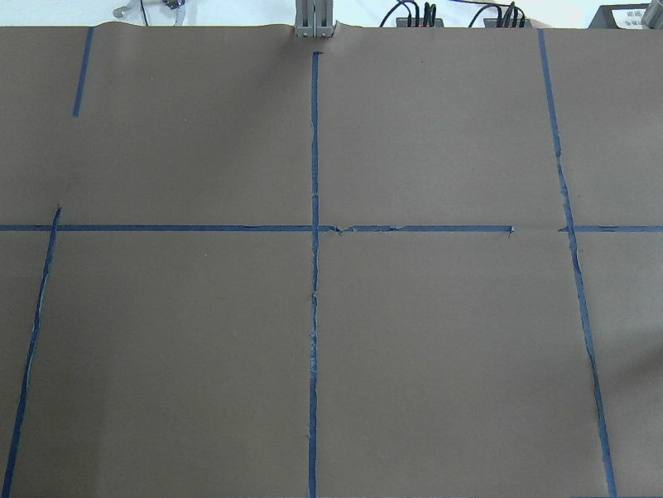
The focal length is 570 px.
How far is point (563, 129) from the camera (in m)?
0.972
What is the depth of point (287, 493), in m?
0.761
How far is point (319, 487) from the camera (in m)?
0.765
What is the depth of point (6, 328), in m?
0.833
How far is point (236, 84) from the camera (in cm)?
99.3
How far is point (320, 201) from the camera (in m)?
0.919
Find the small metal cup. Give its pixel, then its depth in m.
(660, 14), 1.073 m
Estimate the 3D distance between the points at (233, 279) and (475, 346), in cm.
37.1
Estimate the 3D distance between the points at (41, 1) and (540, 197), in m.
1.085
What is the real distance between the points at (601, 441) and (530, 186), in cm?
40.5
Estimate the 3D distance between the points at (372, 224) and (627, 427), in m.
0.465
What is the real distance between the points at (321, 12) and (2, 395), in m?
0.786
